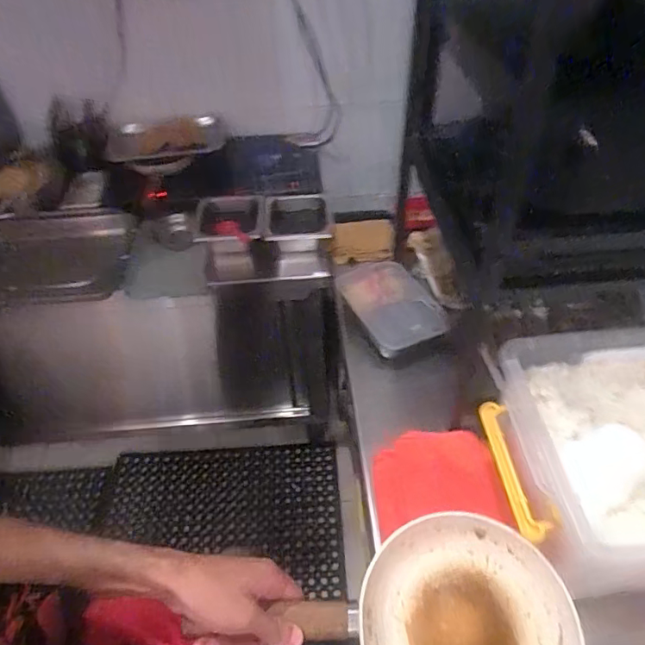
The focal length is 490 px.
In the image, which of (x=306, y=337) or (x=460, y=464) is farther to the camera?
(x=306, y=337)

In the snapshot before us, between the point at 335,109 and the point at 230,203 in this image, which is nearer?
the point at 230,203

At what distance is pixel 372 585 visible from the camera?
494mm

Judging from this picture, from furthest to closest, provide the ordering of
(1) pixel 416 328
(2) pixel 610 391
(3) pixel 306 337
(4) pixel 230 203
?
(3) pixel 306 337, (4) pixel 230 203, (1) pixel 416 328, (2) pixel 610 391

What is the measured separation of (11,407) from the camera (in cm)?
152.7

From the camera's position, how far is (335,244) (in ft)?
3.757

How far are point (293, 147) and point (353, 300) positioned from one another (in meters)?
0.589

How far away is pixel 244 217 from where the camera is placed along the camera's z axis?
1.219 metres

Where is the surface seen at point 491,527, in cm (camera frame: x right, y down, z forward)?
(17.7, 21.4, 51.5)

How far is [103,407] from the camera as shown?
1579 mm

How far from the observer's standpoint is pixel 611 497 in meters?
0.593

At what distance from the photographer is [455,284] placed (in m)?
1.016

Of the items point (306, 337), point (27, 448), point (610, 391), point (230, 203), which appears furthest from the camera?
point (27, 448)

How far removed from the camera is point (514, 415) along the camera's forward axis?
62.4cm

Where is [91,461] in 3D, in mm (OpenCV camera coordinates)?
(-778, 470, 1663)

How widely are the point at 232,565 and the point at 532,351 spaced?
46.1 cm

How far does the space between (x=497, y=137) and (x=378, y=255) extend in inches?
15.75

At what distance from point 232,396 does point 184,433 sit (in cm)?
19.7

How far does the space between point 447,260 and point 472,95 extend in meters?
0.310

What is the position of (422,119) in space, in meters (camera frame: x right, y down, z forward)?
(0.190, -0.388, 0.942)

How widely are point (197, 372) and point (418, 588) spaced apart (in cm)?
114.8

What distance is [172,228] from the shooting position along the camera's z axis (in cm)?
120.7
